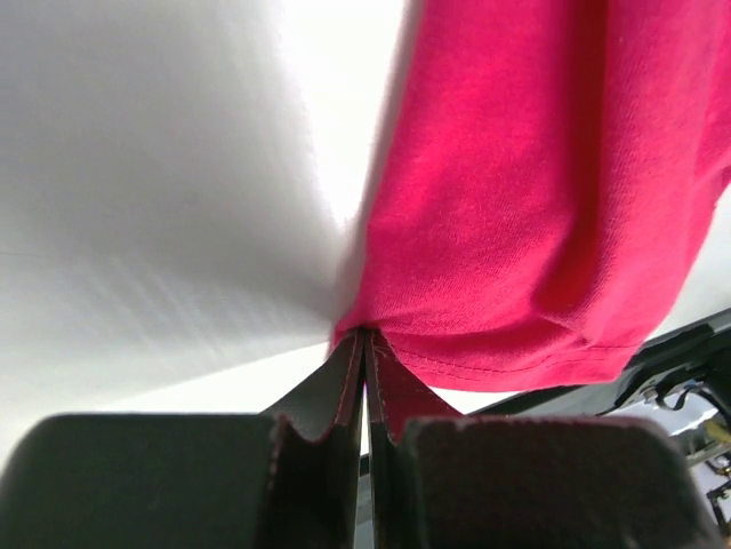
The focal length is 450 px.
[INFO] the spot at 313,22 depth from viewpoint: 0.07 m
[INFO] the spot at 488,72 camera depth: 0.09 m
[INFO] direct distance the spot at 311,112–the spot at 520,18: 0.05 m
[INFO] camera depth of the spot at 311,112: 0.08 m
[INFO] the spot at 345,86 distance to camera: 0.08 m
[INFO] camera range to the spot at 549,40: 0.09 m
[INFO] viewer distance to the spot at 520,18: 0.09 m
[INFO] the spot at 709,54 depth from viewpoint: 0.10 m
